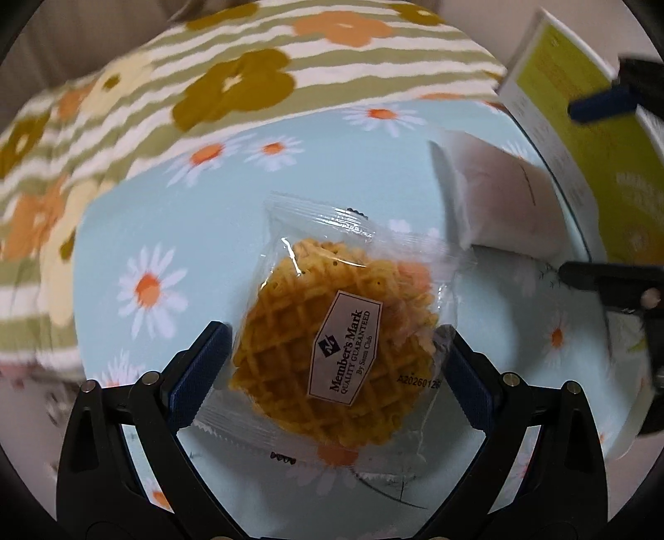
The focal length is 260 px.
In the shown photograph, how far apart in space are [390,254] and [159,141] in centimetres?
44.8

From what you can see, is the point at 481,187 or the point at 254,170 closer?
the point at 481,187

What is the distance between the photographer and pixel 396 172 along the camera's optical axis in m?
0.146

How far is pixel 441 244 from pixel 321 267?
71mm

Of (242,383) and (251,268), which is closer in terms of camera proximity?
(242,383)

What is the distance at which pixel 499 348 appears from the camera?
116mm

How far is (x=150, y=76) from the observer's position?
428mm

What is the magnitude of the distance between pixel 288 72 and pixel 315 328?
536 mm

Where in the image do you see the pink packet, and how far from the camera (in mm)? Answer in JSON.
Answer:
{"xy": [498, 195], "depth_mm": 111}

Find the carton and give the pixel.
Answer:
(580, 129)

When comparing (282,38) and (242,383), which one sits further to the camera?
(282,38)

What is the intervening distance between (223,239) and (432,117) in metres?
0.177

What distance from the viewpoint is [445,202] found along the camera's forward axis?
5.53 inches

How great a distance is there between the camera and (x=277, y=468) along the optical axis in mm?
92

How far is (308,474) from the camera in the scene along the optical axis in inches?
3.62

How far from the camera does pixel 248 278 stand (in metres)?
0.121

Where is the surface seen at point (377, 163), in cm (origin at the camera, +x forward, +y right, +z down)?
(14.7, 2.8, -5.6)

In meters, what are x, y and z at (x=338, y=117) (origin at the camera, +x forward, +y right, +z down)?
(0.165, 0.005, -0.099)

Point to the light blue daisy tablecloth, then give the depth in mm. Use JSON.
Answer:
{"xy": [165, 232], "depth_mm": 125}

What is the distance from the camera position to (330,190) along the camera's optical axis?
0.139 m

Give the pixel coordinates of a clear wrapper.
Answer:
[344,345]
